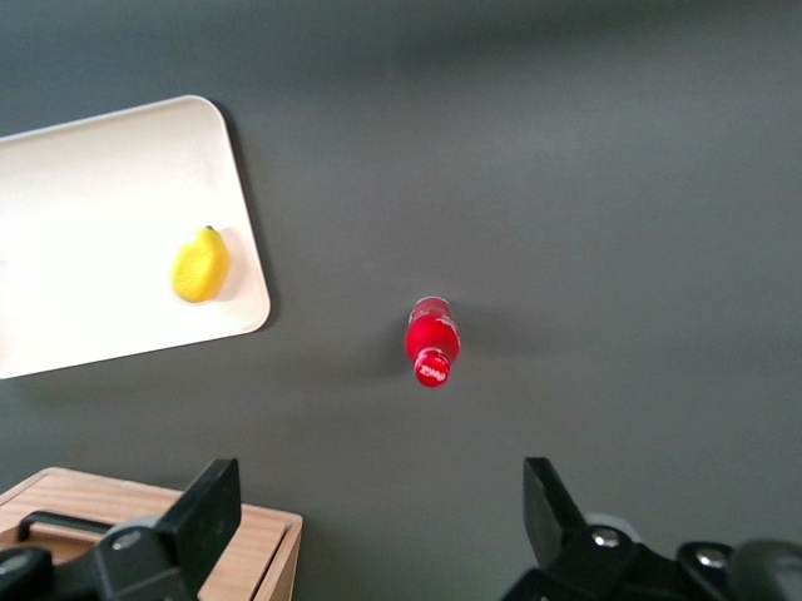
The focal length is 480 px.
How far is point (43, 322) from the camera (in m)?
0.56
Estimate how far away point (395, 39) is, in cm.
49.5
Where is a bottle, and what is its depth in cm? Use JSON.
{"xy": [432, 334], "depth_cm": 40.9}
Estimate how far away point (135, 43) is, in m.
0.50
